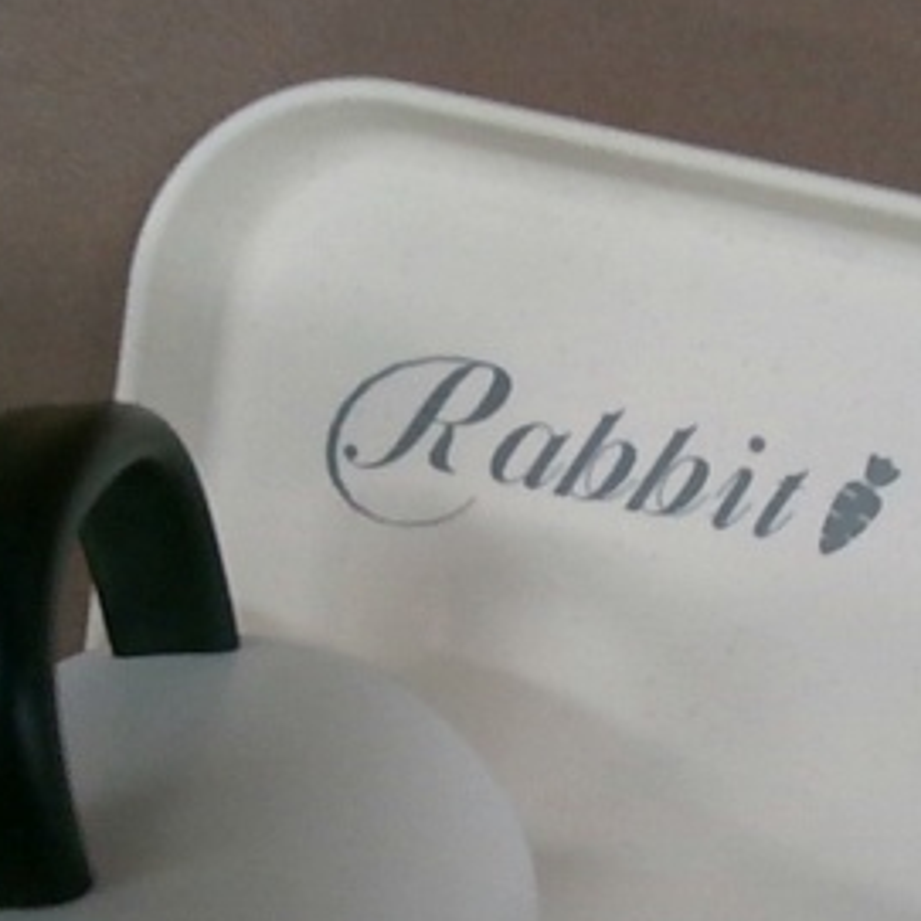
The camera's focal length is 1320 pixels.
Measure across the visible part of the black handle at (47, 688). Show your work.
Real size ~ 4.2 cm
Endpoints: (20, 412), (69, 899)
Size in the image = sqrt((69 - 20)**2 + (899 - 412)**2) = 489 px
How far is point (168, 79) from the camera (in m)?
0.195
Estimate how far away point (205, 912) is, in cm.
11.4
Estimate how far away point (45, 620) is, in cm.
10.7
